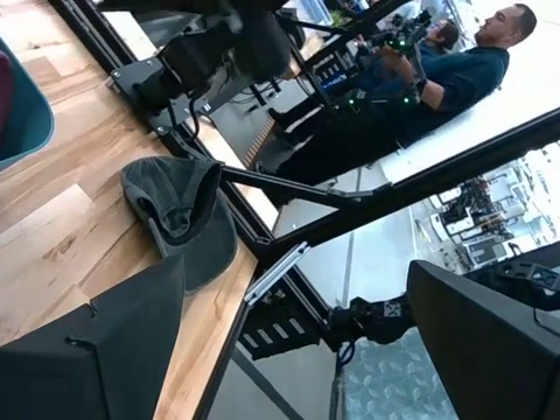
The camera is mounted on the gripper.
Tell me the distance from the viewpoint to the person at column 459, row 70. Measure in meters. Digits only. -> 1.656
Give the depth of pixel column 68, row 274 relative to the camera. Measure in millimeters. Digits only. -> 431
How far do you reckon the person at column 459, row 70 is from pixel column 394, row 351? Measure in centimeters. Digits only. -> 171.2
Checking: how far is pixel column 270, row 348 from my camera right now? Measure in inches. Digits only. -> 33.8
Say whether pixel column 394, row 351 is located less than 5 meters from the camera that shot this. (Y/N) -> Y
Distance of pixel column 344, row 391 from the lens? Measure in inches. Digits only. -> 95.0
